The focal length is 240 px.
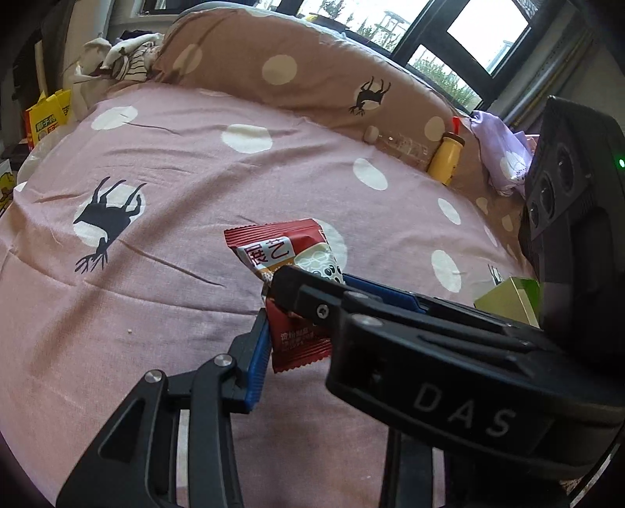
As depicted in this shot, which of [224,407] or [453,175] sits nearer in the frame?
[224,407]

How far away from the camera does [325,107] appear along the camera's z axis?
435 mm

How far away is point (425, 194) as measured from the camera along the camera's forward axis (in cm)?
41.9

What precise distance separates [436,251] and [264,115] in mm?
341

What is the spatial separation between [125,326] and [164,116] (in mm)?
275

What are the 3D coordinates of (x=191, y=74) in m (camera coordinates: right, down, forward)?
(-0.239, -0.358, 0.326)

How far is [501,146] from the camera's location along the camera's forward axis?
49.3 cm

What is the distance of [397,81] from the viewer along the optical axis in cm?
41.5

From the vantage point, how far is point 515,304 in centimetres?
22.5

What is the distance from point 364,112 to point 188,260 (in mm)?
475

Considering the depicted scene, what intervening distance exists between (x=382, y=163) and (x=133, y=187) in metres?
0.393

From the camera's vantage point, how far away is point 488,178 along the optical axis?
0.556m

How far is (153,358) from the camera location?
115 mm

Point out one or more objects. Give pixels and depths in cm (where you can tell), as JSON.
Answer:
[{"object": "brown spotted pillow", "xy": [297, 67], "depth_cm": 37.0}, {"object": "clear bottle", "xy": [406, 149]}, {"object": "yellow bottle", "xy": [445, 156], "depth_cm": 50.3}, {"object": "green box", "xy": [508, 301], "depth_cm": 23.7}]

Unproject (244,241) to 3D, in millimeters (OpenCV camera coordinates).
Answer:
(-35, -7, 119)

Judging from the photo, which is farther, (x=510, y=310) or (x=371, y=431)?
(x=510, y=310)

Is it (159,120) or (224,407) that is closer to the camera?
(224,407)

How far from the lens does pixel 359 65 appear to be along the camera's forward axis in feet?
1.259
